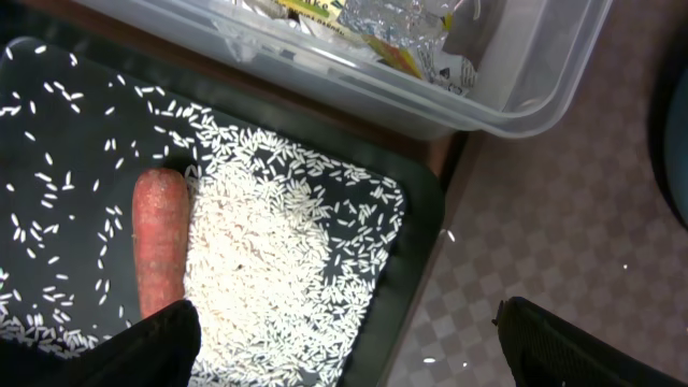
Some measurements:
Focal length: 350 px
Q: If the hand sits mid-frame, which side of it, right or left, has more room to spare because of the carrot?
A: Right
Q: Assuming x increases rightward, does the carrot have a smaller x-coordinate than the image's centre pixel?
A: Yes
